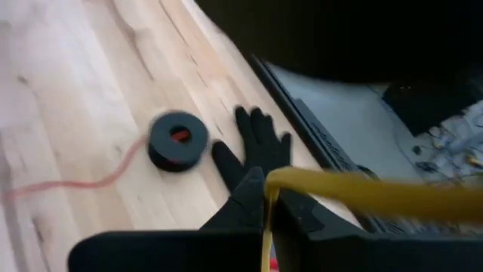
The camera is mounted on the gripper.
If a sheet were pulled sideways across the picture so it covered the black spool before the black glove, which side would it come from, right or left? left
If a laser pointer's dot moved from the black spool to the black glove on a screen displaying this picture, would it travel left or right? right
